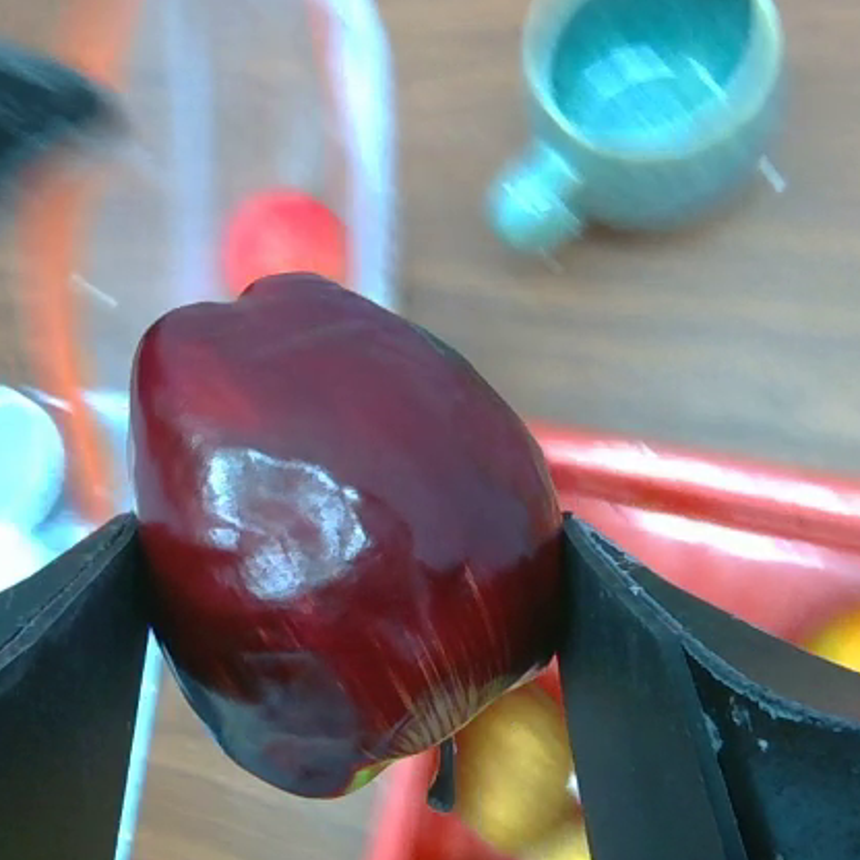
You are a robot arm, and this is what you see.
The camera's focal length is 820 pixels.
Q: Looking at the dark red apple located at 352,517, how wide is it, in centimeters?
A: 6.8 centimeters
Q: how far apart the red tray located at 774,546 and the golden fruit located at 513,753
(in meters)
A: 0.147 meters
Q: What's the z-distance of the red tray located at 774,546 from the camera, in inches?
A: 14.2 inches
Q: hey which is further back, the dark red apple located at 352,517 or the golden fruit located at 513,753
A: The golden fruit
